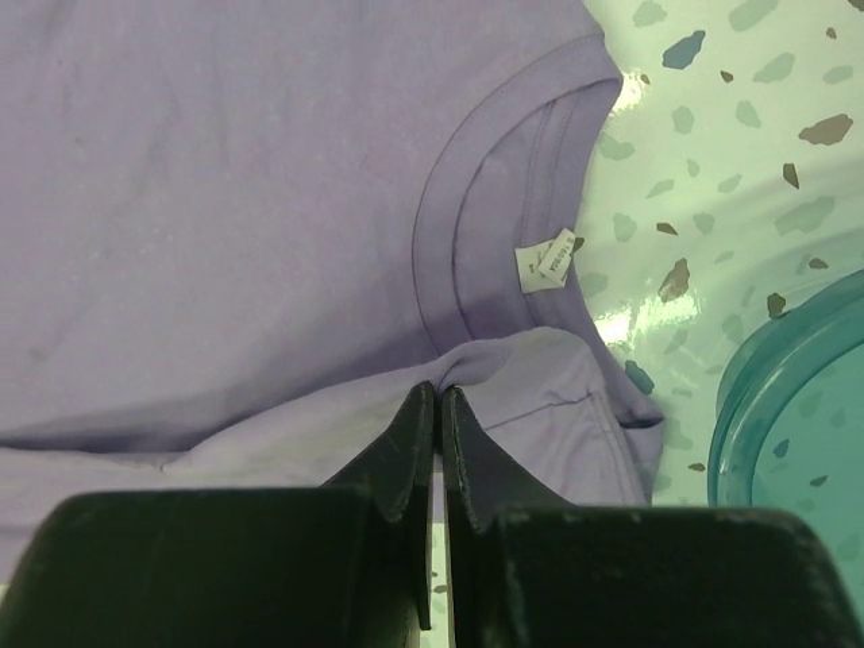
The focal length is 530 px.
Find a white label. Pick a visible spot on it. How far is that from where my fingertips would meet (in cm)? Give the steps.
Where the fingertips would meet: at (437, 396), depth ≈ 14.9 cm
White label: at (546, 266), depth ≈ 26.5 cm
Ahead = object depth - fingertip depth = 26.5 - 14.9 = 11.6 cm
Right of the fingertips ≈ 5.3 cm
Down from the fingertips ≈ -5.1 cm
Total distance = √(ahead² + right² + down²) = √(11.6² + 5.3² + (-5.1)²) = 13.7 cm
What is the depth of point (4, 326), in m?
0.317
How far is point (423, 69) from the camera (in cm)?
24.5
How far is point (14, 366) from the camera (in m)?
0.325
